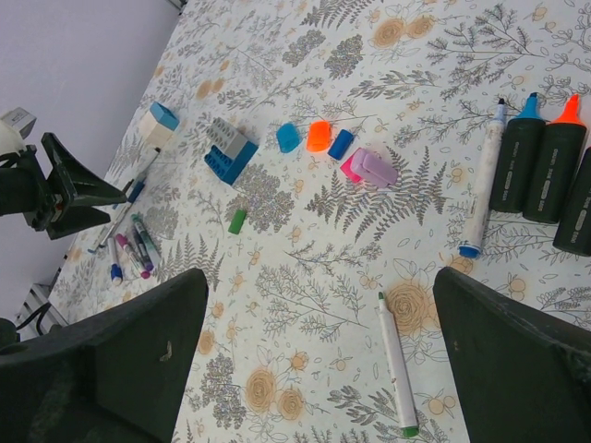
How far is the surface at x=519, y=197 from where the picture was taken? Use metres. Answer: 0.286 metres
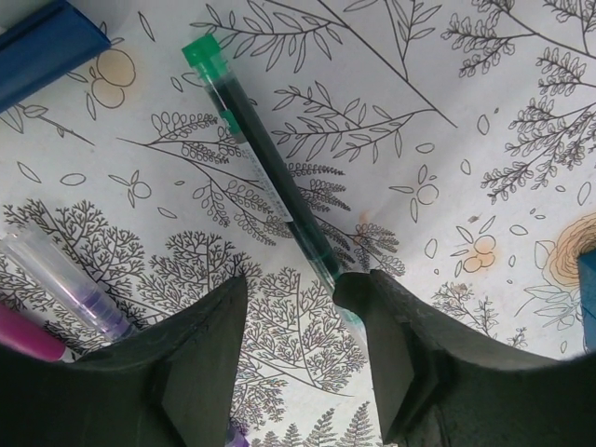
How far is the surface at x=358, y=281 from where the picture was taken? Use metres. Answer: 0.147 metres
